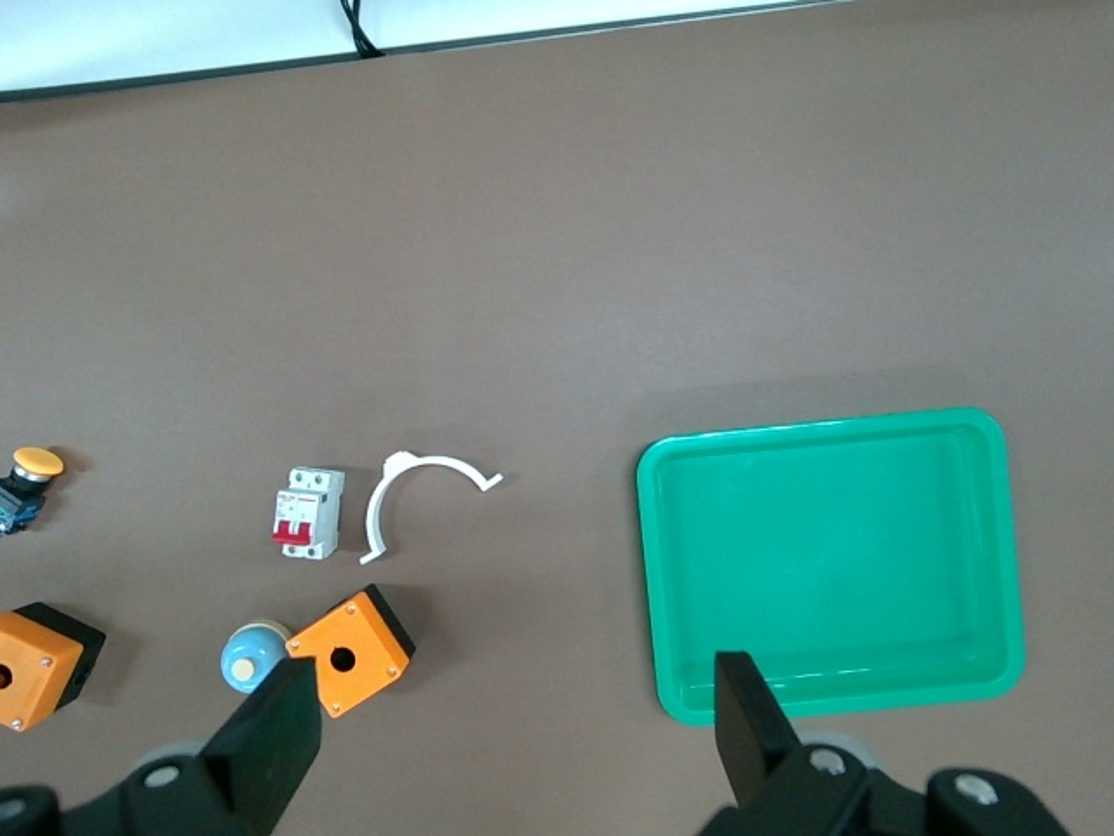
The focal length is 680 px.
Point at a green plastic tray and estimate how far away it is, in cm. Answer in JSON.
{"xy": [841, 549], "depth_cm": 62.2}
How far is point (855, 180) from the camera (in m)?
0.62
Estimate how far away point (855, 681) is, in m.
0.62
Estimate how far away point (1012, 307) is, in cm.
61.8
